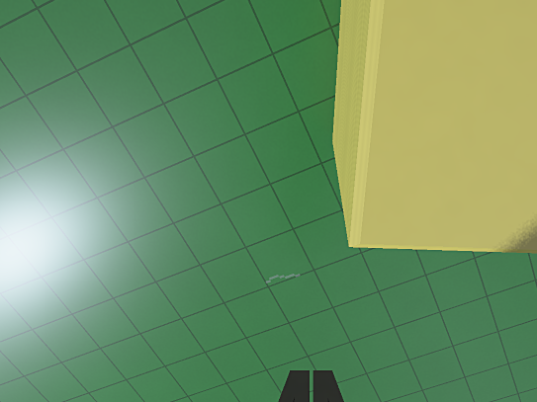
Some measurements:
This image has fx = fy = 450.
### Please report the distance between the fingertips and the cube.
7.7cm

### Say whether I should move up or down, in my camera's view, to point at the surface at (185, 241).
up

### Tell me the sideways distance I'd have to cover to line up with the surface at (185, 241).
left: 3.7cm

### Looking at this frame, how far are the fingertips from the surface at (159, 314)?
6.4cm

### Would the hand remain short of the surface at (185, 241) following a 2.7cm forward move along its axis?
yes

